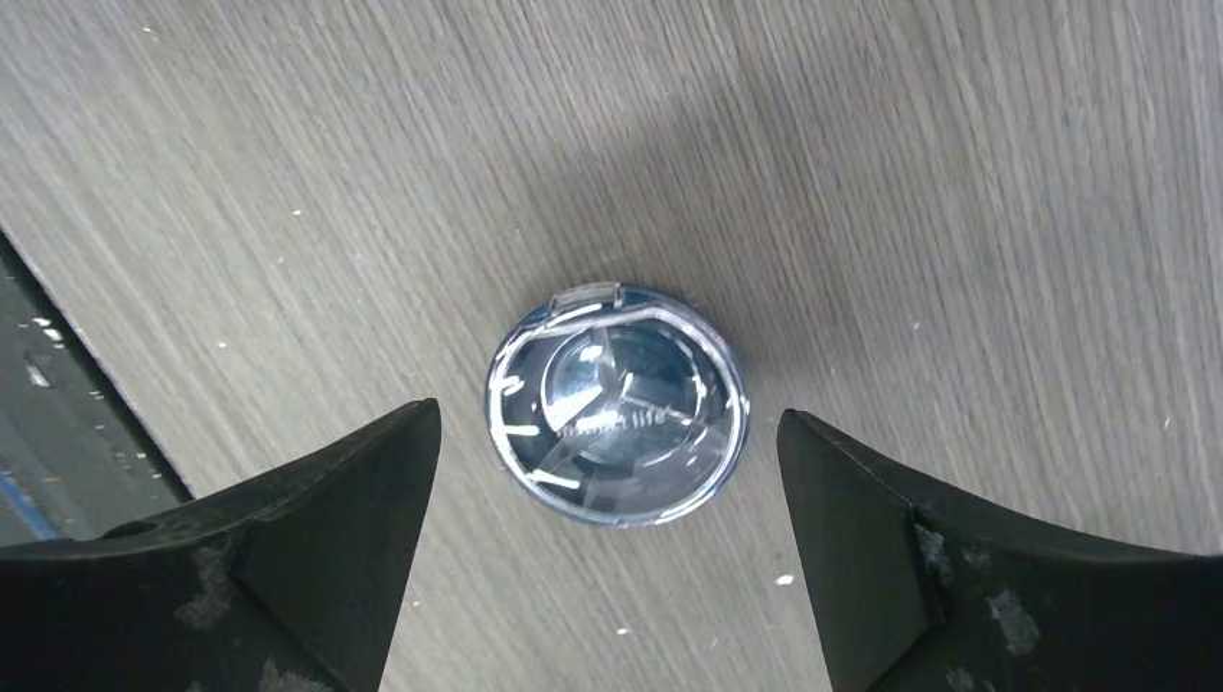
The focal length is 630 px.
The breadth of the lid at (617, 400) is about 7.3 cm.
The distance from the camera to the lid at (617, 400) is 17.0 cm.
